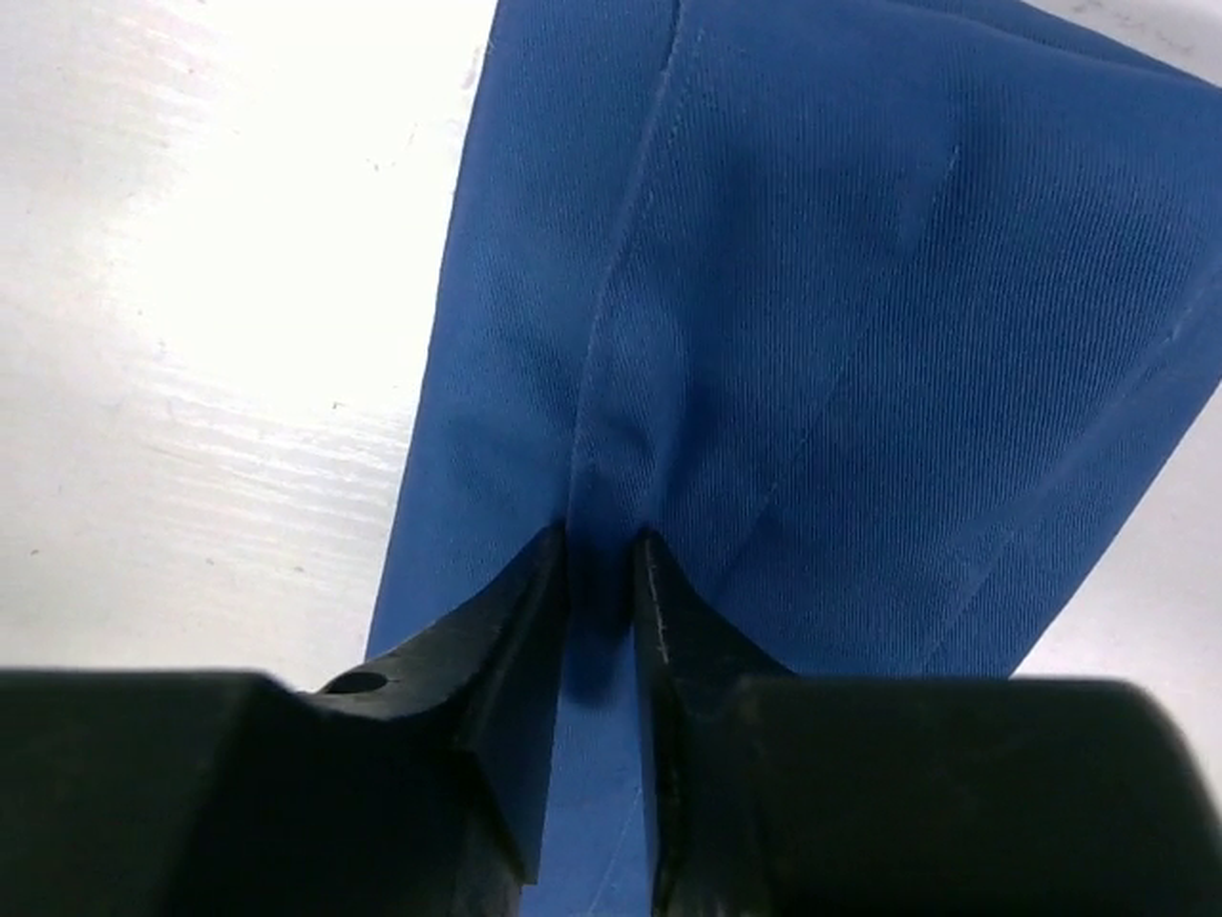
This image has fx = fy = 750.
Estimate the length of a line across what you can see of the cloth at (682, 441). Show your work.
True size ≈ 13.5 cm
Opposite edges: (423, 391), (1117, 525)
Size in the image = √((1117 - 423)² + (525 - 391)²) = 707 px
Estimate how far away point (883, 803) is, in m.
0.030
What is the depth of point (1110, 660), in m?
0.211
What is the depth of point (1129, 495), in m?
0.142
